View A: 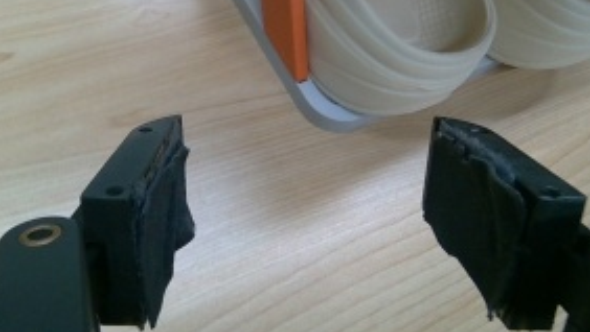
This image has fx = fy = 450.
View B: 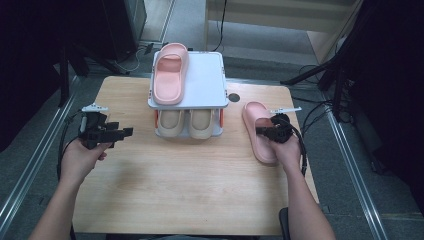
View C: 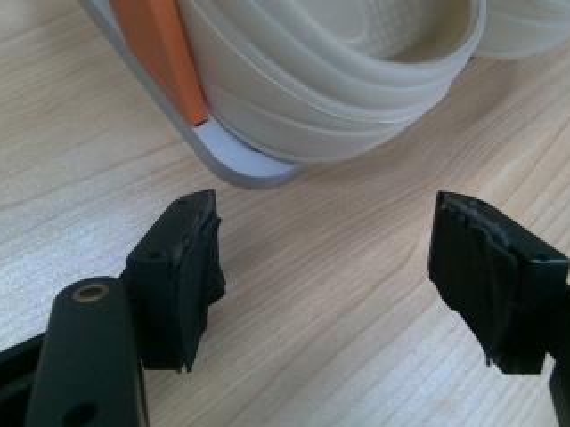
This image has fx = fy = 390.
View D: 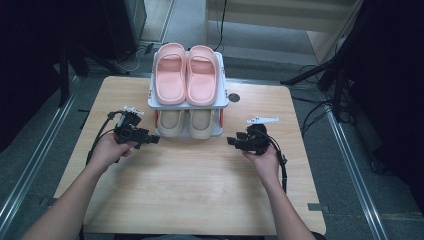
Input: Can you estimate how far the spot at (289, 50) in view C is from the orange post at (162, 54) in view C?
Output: 1.6 inches
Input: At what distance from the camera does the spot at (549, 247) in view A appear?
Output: 3.0 inches
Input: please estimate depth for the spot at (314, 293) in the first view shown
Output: 8.1 inches
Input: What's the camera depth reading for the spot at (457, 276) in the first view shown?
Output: 8.9 inches
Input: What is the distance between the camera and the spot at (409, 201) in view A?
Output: 9.3 inches
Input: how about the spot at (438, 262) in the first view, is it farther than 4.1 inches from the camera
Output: yes
